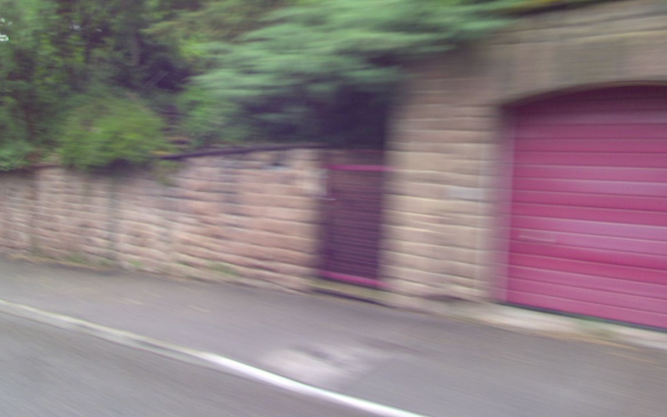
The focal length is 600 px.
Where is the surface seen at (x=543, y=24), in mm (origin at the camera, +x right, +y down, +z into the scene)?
(1999, -1743, 6226)

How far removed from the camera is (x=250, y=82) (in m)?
8.82

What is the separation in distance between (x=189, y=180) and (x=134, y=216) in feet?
4.71

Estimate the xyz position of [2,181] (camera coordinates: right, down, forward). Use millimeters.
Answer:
(-7254, -562, 12189)

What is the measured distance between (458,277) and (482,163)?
1.20 m

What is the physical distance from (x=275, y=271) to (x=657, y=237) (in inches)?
162

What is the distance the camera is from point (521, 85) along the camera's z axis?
6377mm

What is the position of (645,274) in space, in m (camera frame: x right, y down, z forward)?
(2.89, 0.59, 6.30)

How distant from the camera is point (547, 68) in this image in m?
6.18

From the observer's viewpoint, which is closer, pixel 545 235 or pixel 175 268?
pixel 545 235

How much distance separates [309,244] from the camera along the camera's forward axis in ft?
24.9

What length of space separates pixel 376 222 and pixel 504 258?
2524 millimetres

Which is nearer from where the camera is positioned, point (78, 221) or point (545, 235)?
point (545, 235)

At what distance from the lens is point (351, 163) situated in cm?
748

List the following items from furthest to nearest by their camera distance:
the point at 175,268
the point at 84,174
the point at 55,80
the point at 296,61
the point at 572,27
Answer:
the point at 55,80, the point at 84,174, the point at 175,268, the point at 296,61, the point at 572,27

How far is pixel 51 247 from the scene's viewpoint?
11025 millimetres

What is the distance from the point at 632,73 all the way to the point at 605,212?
1304 mm

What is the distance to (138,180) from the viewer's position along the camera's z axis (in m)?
9.51

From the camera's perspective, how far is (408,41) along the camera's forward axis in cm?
615

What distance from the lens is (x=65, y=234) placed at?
10715 millimetres

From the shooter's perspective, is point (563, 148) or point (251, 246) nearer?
point (563, 148)

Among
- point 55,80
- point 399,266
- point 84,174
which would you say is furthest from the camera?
point 55,80

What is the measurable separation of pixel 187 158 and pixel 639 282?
581 cm
